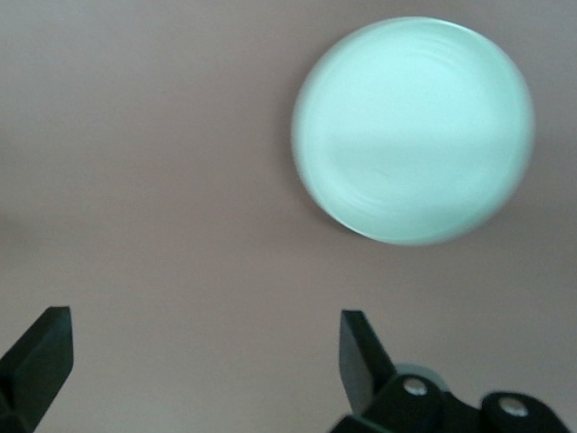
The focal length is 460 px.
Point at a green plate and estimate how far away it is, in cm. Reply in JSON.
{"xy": [414, 117], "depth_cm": 46.2}
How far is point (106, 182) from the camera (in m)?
0.501
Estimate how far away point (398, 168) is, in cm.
47.3
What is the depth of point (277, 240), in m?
0.501
